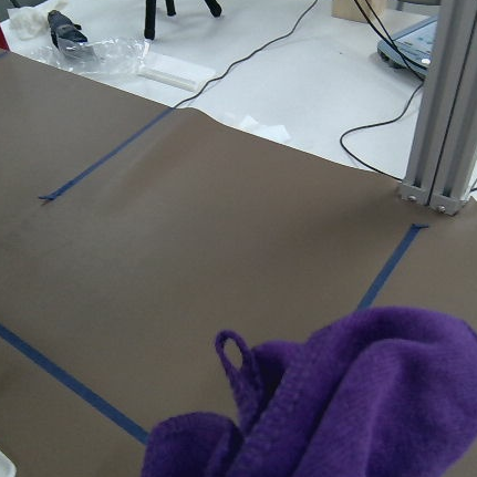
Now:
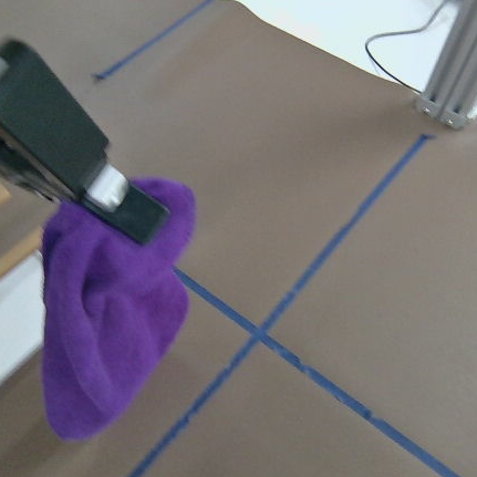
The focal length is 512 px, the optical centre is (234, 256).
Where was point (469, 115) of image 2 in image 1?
[463, 198]
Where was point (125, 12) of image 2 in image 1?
[80, 132]
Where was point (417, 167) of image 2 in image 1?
[413, 262]
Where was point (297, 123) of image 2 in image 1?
[268, 226]
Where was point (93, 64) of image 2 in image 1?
[41, 187]
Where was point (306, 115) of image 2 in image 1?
[277, 216]
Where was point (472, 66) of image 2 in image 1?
[456, 143]
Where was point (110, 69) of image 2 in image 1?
[61, 189]
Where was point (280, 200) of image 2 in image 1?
[254, 317]
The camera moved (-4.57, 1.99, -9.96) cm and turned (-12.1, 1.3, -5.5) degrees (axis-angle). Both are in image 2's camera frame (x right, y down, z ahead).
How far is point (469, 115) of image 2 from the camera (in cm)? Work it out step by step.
Same point in image 1: (463, 198)
Lens distortion: small
Without the rotation = (463, 198) rotated by (12.1, -1.3, 5.5) degrees = (469, 108)
Disparity in y = 108 - 115 = -7 px, too small to triangulate
Depth: about 62.0 cm
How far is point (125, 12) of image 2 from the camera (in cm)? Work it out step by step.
Same point in image 1: (80, 132)
Lens distortion: small
Without the rotation = (80, 132) rotated by (12.1, -1.3, 5.5) degrees = (73, -9)
Disparity in x = 73 - 125 = -52 px
Pixels from centre = 73 - 234 = -161 px
Depth = (focal length * move right - pixels from centre * move ahead) / disparity = (512 * (-4.57) - (-161) * (-9.96)) / (-52) = (-2339.84 - 1603.56) / (-52) = -3943.4 / (-52) = 75.8 cm
